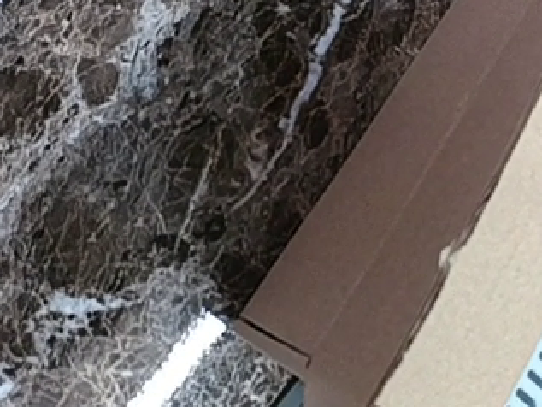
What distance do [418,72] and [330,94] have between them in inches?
1.40

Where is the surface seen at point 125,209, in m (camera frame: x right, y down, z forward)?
(-0.051, 0.003, 0.204)

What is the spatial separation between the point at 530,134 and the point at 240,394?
0.468 ft

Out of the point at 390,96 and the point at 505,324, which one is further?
the point at 390,96

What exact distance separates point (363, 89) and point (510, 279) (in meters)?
0.120

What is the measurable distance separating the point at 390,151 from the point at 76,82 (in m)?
0.113

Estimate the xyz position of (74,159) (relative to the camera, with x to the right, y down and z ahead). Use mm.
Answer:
(-69, -14, 198)

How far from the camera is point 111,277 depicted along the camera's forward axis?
202 mm

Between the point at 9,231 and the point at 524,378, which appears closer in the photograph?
the point at 9,231

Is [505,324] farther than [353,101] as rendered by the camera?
No

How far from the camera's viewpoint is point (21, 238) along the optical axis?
7.57 inches

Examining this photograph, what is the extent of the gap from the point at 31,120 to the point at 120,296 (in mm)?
69

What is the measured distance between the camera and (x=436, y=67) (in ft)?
0.658

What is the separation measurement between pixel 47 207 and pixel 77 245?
0.017m

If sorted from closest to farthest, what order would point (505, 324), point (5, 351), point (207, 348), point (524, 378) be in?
point (505, 324), point (5, 351), point (207, 348), point (524, 378)

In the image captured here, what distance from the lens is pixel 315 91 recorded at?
22.6 centimetres

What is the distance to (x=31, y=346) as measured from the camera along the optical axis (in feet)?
0.632

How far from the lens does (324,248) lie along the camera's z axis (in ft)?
0.621

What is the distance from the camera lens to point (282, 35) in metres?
0.222

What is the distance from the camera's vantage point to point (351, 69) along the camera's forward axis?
0.231 metres

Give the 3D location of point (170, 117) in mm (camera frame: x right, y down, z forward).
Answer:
(-37, -31, 208)

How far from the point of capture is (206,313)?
21.3 centimetres

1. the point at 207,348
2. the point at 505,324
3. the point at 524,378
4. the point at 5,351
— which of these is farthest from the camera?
the point at 524,378
